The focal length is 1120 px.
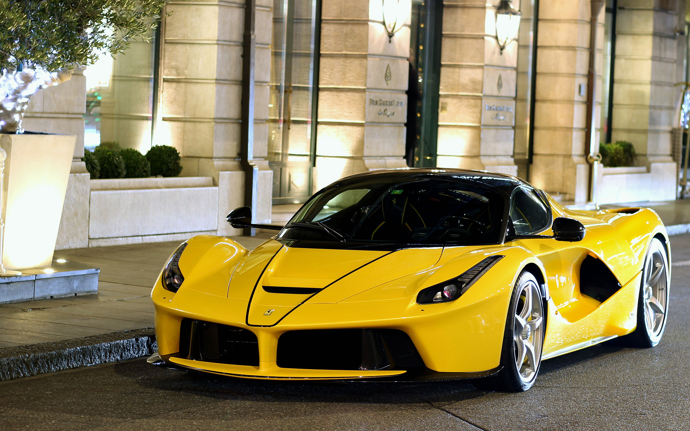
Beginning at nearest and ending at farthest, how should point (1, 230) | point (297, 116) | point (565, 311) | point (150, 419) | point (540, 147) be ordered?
1. point (150, 419)
2. point (565, 311)
3. point (1, 230)
4. point (297, 116)
5. point (540, 147)

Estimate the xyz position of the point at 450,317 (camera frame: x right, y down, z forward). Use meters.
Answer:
(0.56, 0.54, 5.92)

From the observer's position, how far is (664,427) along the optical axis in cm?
583

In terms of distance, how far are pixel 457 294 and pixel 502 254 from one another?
0.60 m

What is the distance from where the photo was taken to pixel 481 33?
19.4 metres

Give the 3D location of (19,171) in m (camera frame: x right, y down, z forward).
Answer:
(-2.62, -0.35, 9.11)

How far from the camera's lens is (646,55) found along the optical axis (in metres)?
25.0

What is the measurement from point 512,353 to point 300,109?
11.4 metres

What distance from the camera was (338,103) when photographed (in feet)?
56.7

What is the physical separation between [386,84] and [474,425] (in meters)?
12.1

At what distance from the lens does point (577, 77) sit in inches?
860

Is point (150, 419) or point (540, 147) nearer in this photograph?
point (150, 419)

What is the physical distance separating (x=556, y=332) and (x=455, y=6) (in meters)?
13.3

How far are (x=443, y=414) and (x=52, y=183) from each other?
4.76 meters

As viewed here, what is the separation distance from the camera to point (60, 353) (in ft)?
22.9

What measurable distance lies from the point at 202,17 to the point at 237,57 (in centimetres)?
68

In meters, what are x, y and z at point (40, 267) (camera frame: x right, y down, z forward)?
(-2.52, 0.43, 9.37)

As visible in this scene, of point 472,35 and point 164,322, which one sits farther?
point 472,35

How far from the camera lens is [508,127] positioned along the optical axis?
2025 centimetres

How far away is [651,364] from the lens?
7600 mm

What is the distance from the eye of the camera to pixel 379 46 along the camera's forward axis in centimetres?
1717

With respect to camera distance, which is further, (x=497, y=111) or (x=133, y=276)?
(x=497, y=111)

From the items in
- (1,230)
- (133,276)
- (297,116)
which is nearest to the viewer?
(1,230)
